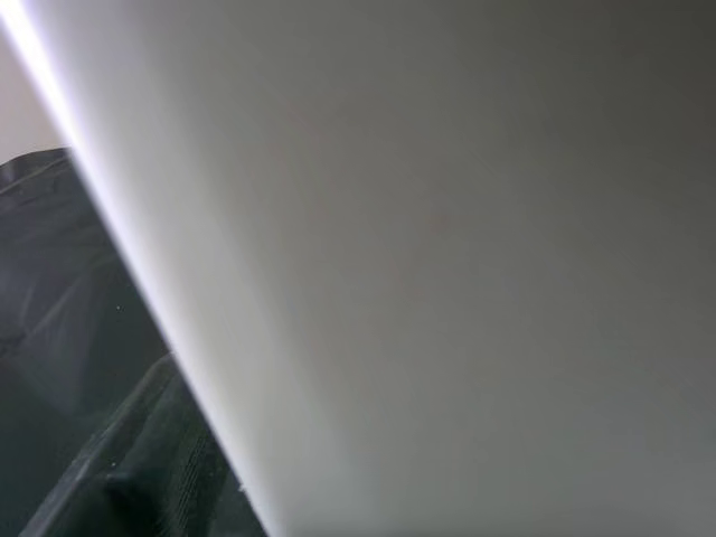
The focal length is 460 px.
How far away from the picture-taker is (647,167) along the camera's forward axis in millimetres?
42

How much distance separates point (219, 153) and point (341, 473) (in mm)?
42

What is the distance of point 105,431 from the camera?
64mm

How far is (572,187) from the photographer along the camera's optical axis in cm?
4.9

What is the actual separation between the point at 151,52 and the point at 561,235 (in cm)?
4.5

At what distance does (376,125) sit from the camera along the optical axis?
40mm

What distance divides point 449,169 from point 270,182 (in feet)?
0.06

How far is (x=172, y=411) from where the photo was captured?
6.1cm

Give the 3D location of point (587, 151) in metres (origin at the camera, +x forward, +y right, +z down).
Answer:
(0.046, 0.023, -0.012)

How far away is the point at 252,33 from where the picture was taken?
0.121ft

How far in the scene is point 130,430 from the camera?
0.06 metres

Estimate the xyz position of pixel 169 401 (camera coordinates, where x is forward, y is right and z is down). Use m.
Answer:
(0.062, -0.026, 0.018)

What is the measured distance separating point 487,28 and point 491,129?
0.01 metres

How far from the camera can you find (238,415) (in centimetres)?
6.0

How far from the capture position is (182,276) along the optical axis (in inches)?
1.88

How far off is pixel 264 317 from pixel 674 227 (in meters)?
0.04

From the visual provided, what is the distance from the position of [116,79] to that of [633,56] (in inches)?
1.68

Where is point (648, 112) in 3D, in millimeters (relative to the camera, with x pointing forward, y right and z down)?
(39, 25, -13)
